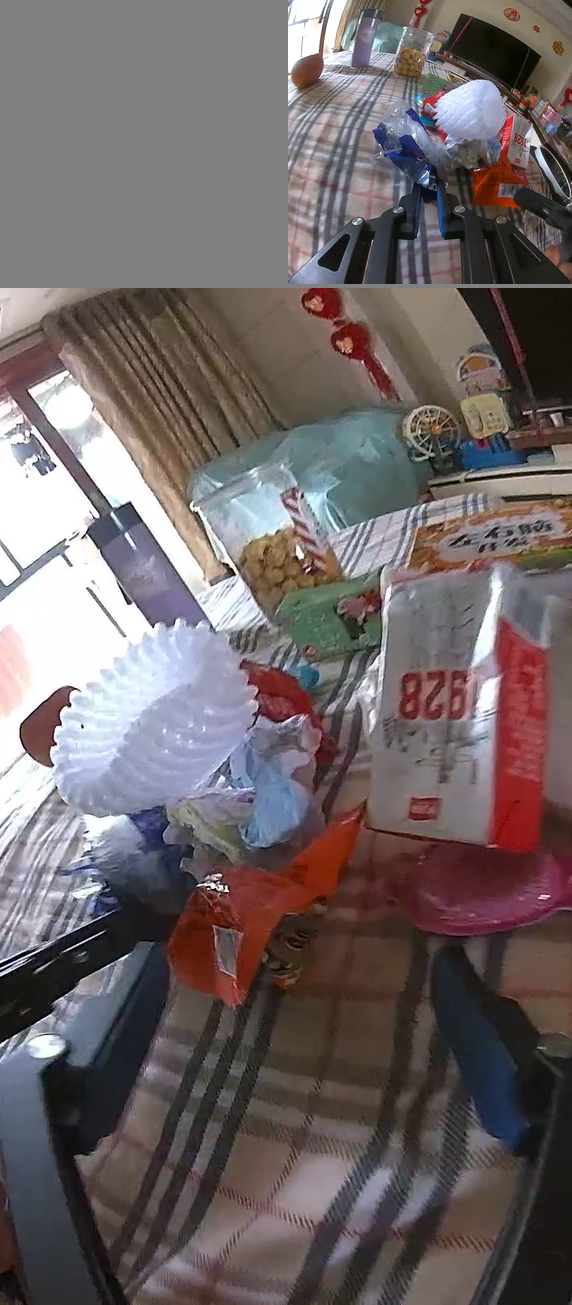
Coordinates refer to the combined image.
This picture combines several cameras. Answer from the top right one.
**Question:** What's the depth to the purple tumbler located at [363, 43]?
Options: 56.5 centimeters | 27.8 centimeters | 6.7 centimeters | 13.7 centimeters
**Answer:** 27.8 centimeters

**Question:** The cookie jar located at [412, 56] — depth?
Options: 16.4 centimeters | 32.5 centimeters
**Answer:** 32.5 centimeters

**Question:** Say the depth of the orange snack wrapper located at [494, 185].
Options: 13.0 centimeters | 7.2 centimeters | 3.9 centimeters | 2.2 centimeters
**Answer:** 13.0 centimeters

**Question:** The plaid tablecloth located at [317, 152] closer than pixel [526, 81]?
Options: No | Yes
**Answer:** Yes

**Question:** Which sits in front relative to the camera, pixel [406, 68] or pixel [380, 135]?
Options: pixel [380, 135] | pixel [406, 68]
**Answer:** pixel [380, 135]

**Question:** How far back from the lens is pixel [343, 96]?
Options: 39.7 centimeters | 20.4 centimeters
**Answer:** 20.4 centimeters

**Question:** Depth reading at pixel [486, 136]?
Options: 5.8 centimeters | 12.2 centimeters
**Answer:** 12.2 centimeters

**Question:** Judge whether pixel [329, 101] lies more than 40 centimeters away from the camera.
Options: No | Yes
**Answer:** No

